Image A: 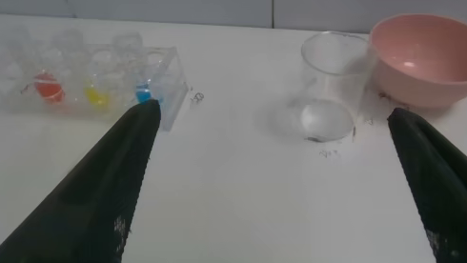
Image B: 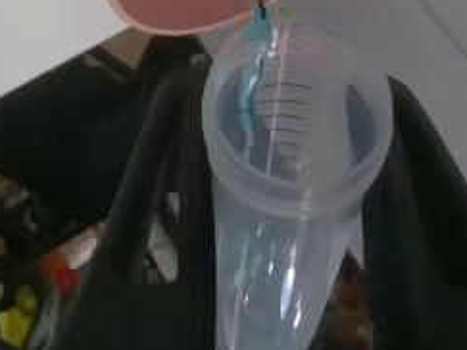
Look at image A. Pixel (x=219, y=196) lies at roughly 34 cm from the camera.
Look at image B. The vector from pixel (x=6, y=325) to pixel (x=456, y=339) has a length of 80 cm.
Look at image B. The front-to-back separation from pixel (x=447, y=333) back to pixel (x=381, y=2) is 38 cm.
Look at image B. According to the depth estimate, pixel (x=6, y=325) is 79 cm from the camera.
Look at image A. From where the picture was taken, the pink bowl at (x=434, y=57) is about 41 cm away.
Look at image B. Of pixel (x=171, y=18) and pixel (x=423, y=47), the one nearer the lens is pixel (x=171, y=18).
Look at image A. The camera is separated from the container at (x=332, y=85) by 32 cm.
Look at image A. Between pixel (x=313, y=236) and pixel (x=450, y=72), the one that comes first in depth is pixel (x=313, y=236).
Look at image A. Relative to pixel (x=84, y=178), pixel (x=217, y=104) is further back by 35 cm.
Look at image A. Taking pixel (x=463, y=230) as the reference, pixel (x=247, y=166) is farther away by 29 cm.
